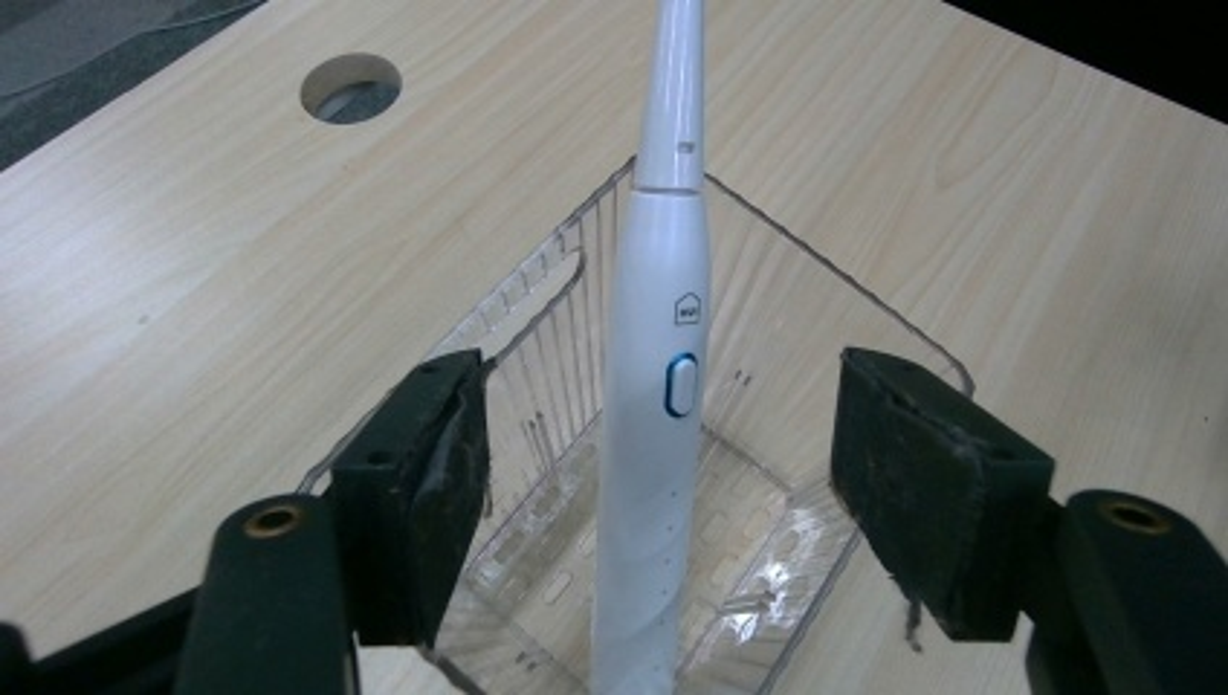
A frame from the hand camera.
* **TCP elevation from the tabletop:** 12.2cm.
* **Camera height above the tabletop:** 22.7cm.
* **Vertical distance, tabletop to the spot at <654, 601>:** 5.2cm.
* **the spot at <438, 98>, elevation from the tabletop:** 0.0cm.
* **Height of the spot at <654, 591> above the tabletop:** 5.5cm.
